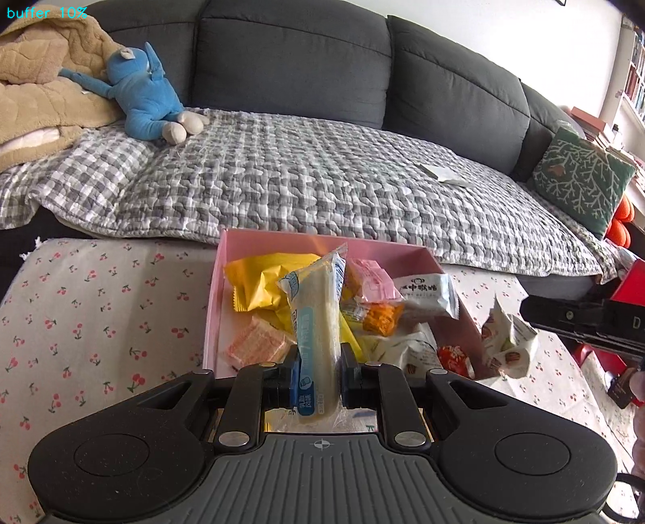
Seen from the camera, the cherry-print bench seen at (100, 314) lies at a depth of 24.0 cm.
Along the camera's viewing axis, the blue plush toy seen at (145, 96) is 45.3 cm out.
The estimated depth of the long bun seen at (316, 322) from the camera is 12.1 cm.
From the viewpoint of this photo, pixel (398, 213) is 41.0 cm away.
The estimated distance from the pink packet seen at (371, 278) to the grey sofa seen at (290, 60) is 68.1 cm.
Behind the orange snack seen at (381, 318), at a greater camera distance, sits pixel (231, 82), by 34.1 cm.
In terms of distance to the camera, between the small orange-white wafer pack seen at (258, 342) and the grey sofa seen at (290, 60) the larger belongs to the grey sofa.
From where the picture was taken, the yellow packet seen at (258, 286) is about 26.5 cm away.
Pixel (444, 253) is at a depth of 41.7 cm.
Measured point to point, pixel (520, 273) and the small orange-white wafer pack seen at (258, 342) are 48.5 cm apart.
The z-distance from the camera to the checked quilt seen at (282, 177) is 39.7 cm.
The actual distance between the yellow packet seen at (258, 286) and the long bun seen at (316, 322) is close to 15.4 cm.
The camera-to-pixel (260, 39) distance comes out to 59.9 cm.
